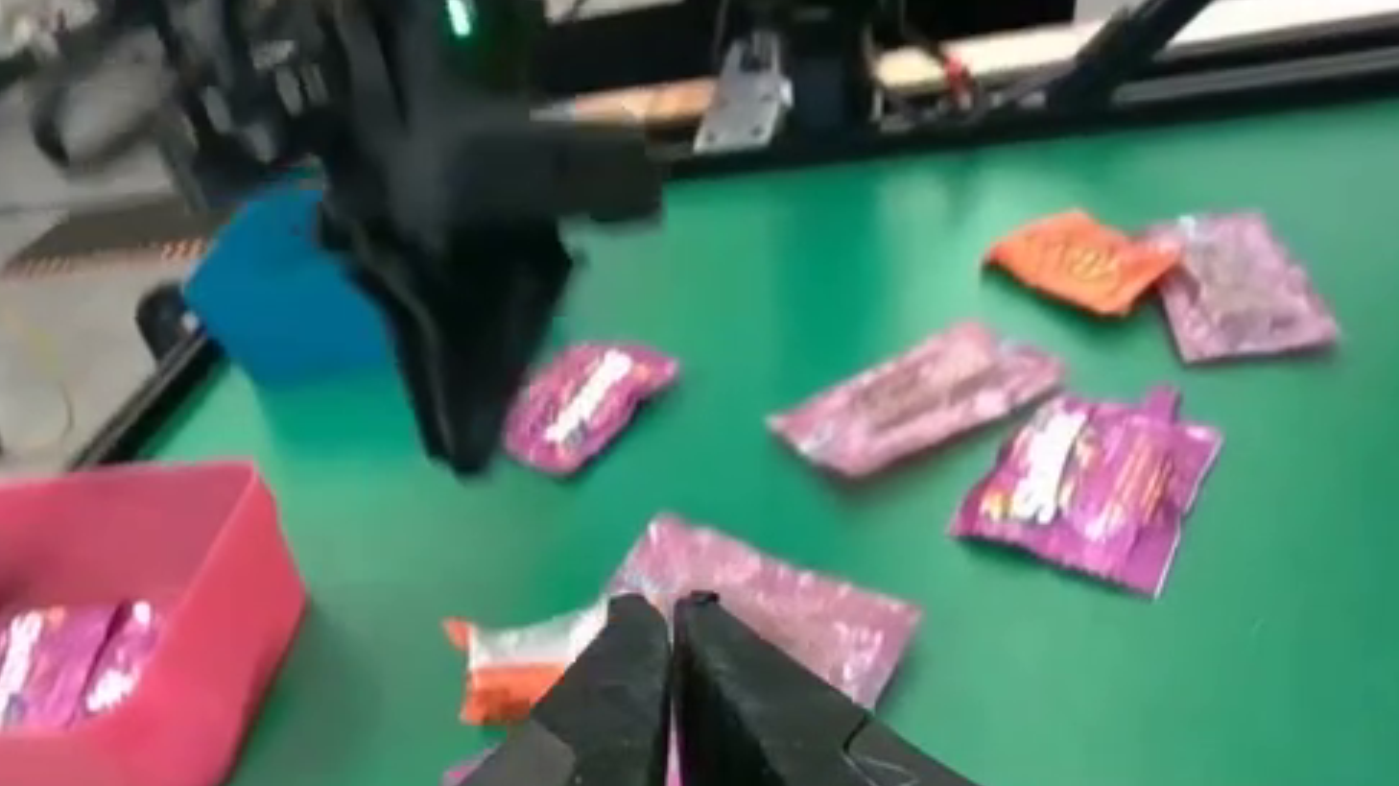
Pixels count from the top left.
For the pink bin at (125, 534) to be kept by the crop, which half of the frame should be trimmed off, right or left?
A. right B. left
A
If the camera turned toward the pink bin at (125, 534) and badly overshot, from which edge of the view would the pink bin at (125, 534) leave, left or right?
A. left B. right
B
Does nudging the paler translucent pink packet at (1244, 306) on its left side, as the camera sees it, move it farther or closer, relative to the pale pink packet at (968, 375)?
A. closer B. farther
B
If the pale pink packet at (968, 375) were stacked directly on top of the paler translucent pink packet at (1244, 306), which way would the pale pink packet at (968, 375) have to shift sideways in the image: right or left?
A. left B. right
B
If claim one is that the pink bin at (125, 534) is narrower than the pale pink packet at (968, 375) and claim two is that the pink bin at (125, 534) is wider than the pale pink packet at (968, 375), which is mistaken, claim one or claim two?
A. claim one B. claim two
A
If a slot were just wide enough for the pink bin at (125, 534) to pass through, could the pale pink packet at (968, 375) pass through it too?
A. yes B. no
A
